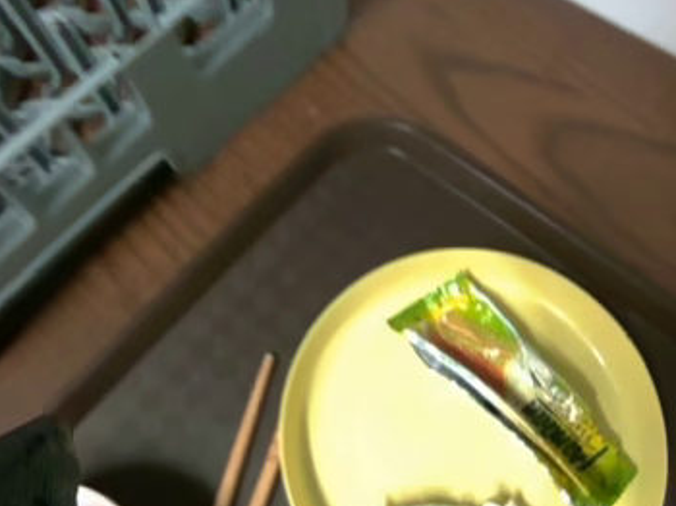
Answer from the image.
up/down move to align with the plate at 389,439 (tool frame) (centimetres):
down by 14.7
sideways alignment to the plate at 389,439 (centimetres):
right by 0.5
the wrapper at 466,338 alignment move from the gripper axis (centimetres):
right by 4.5 / down by 10.6
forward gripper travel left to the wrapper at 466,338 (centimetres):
20.2
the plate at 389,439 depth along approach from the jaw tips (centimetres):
17.3
